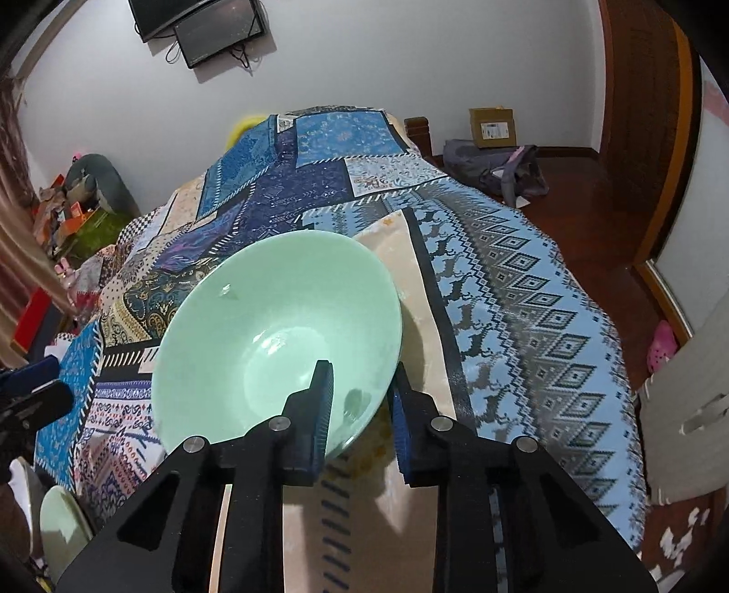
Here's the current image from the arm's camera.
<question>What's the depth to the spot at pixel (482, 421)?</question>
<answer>Around 4.3 inches</answer>
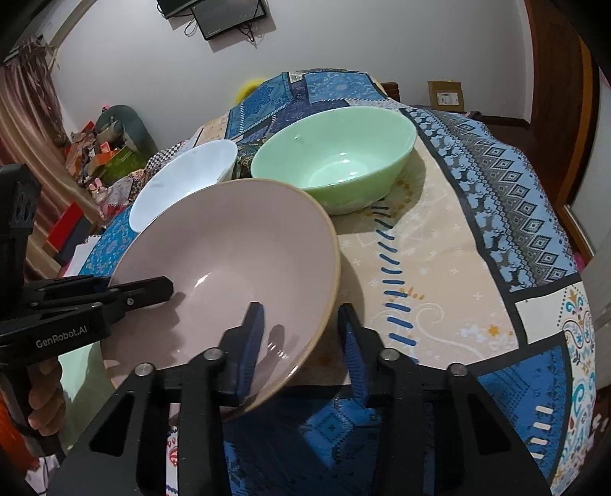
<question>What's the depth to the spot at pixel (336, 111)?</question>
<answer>Around 8.7 inches</answer>
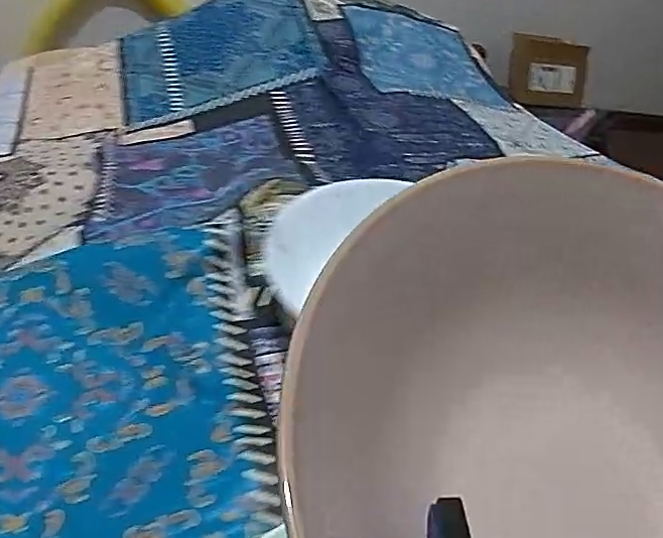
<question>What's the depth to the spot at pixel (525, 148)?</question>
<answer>Around 25.0 inches</answer>
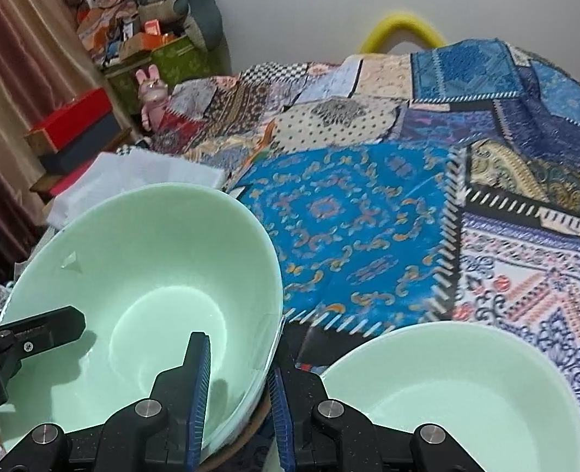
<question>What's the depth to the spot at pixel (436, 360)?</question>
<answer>Around 7.1 inches</answer>
